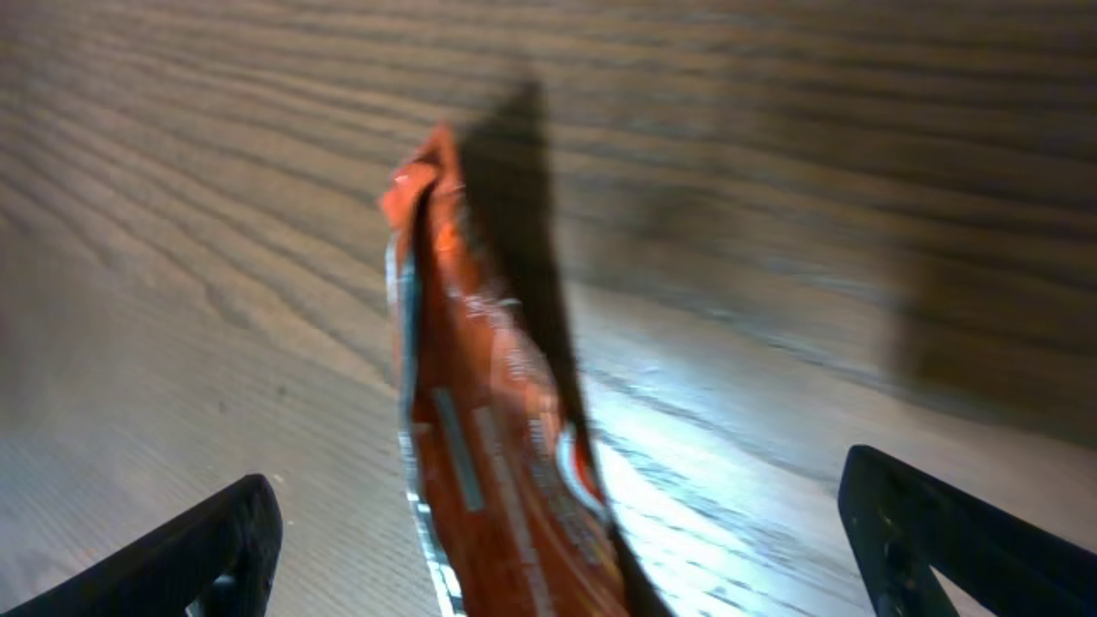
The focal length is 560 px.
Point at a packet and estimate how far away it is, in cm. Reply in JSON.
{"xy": [504, 496], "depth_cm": 14.0}
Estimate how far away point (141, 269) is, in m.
0.24
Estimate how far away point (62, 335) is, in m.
0.28
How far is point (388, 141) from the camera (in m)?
0.17
